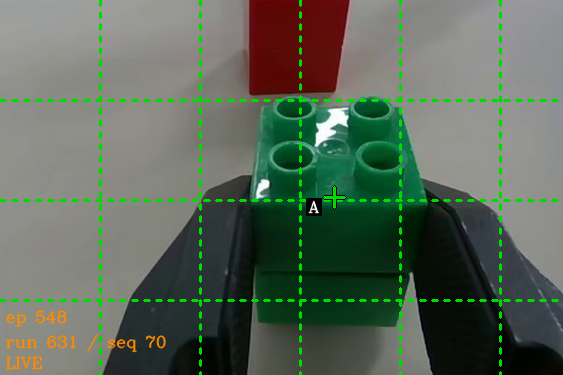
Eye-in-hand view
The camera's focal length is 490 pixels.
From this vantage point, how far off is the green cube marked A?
9 centimeters
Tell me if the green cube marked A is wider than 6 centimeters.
No
